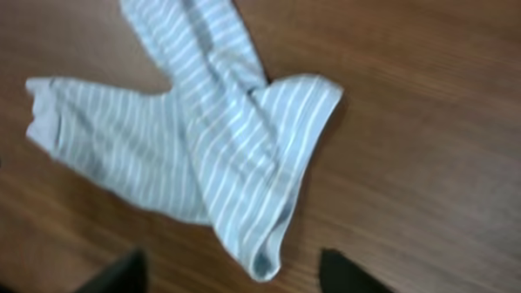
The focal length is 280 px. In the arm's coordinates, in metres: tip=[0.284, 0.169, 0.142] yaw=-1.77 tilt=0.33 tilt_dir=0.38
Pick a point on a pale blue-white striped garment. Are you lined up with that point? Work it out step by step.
Pale blue-white striped garment: at (199, 149)
Where the gripper would land: (272, 171)
Offset right in the picture ≈ -0.067 m
Offset up in the picture ≈ 0.016 m
Picture right, in the arm's axes = (cos(yaw), sin(yaw)) = (cos(-1.77), sin(-1.77)) = (-0.198, -0.980)
Picture up, in the arm's axes = (-sin(yaw), cos(yaw)) = (0.980, -0.198)
Move = offset right · picture right + offset up · picture up = -0.067 · (-0.198, -0.980) + 0.016 · (0.980, -0.198) = (0.029, 0.062) m
New position = tip + move = (0.284, 0.169) + (0.029, 0.062) = (0.313, 0.231) m
Distance to move = √(0.029² + 0.062²) = 0.068 m
Lined up (within 0.02 m)? 0.068 ≥ 0.02, so no
